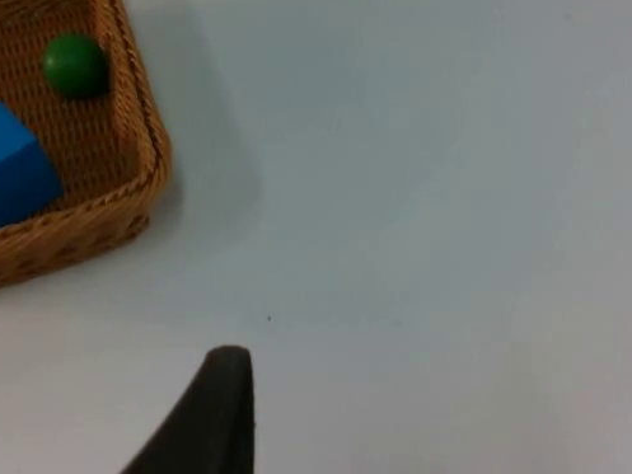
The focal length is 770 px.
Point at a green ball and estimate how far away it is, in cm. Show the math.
Location: (76, 70)
Edges: (43, 66), (107, 66)
Apparent size = 107 − 43 = 64 px
Actual size ≈ 4.2 cm
Distance from the camera = focal length × actual size / apparent size = 770 × 4.2 / 64 = 50.5 cm
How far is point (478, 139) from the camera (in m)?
0.51
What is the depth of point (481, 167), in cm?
49.5
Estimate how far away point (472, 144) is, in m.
0.51
